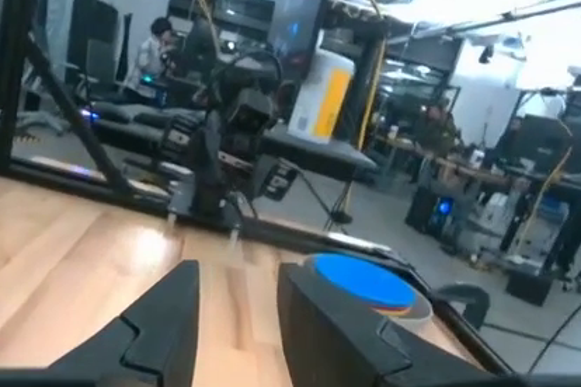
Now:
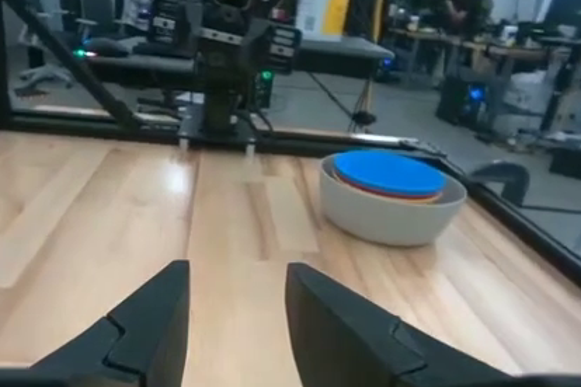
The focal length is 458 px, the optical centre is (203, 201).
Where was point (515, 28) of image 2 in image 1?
[483, 154]
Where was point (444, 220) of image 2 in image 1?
hidden
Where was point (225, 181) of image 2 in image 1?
[207, 263]
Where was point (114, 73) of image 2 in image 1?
[110, 134]
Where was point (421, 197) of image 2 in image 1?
[391, 308]
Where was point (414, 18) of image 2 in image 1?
[394, 128]
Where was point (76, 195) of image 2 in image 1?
[63, 254]
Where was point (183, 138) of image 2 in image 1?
[172, 212]
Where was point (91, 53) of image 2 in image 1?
[95, 115]
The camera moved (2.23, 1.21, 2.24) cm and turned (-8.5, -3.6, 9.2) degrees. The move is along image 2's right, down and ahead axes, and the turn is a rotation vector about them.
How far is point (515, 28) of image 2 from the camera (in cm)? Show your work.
Same point in image 1: (483, 154)
Lens distortion: small
With the camera's turn undone = (483, 154) rotated by (8.5, 3.6, -9.2) degrees = (517, 30)
Disparity in x = 517 − 515 = 2 px, too small to triangulate
Depth ≈ 439.4 cm
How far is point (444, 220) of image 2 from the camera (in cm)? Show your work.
Same point in image 1: hidden, so can't triangulate
Depth ≈ 47.3 cm
